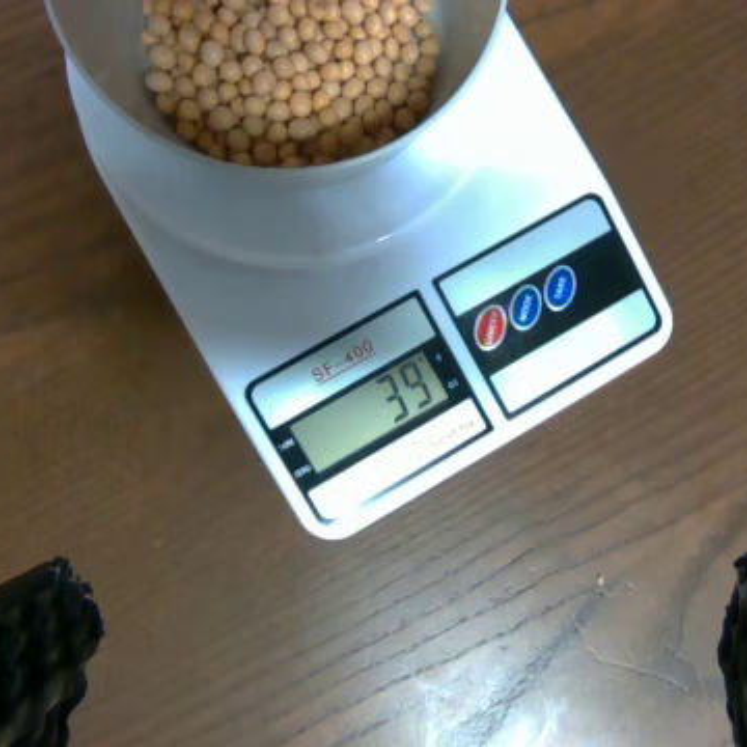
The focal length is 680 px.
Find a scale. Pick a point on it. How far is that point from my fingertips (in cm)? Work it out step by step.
Where the fingertips would meet: pixel (407, 613), depth: about 9.5 cm
Scale: pixel (416, 293), depth: about 23.1 cm
Ahead = object depth - fingertip depth = 23.1 - 9.5 = 13.6 cm
Right of the fingertips: about 0.2 cm
Down from the fingertips: about -6.1 cm
Distance = sqrt(ahead^2 + right^2 + down^2) = sqrt(13.6^2 + 0.2^2 + (-6.1)^2) = 14.9 cm
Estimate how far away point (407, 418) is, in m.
0.231
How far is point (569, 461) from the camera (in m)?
0.252
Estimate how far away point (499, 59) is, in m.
0.237
